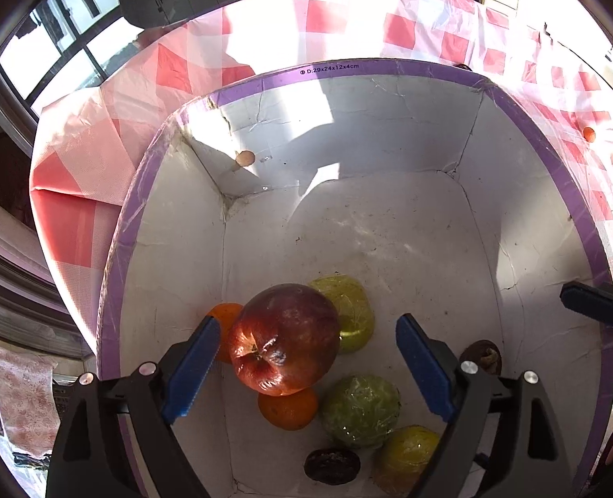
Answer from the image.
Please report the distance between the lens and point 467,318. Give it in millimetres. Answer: 162 mm.
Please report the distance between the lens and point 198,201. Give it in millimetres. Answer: 183 mm.
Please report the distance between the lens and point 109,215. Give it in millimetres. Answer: 108 mm.
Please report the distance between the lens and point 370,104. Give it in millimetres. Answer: 160 mm.
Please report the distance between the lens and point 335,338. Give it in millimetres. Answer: 126 mm.
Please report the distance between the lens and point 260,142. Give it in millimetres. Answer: 189 mm.
